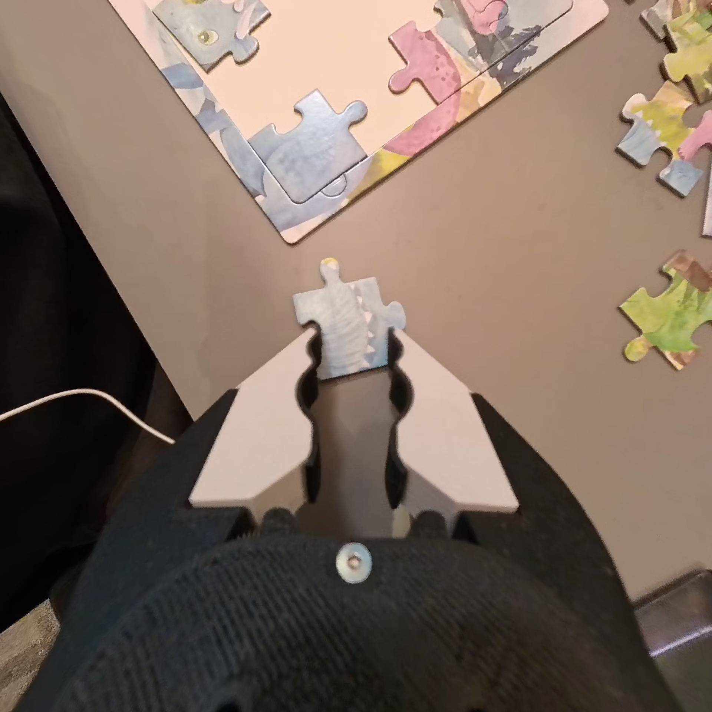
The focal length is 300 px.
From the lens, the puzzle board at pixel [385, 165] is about 0.161 m away.
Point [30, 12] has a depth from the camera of 0.164 m.
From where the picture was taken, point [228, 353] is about 0.160 m away.
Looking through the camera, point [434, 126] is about 0.162 m away.
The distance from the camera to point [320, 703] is 0.037 m.
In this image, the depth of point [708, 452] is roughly 0.156 m.
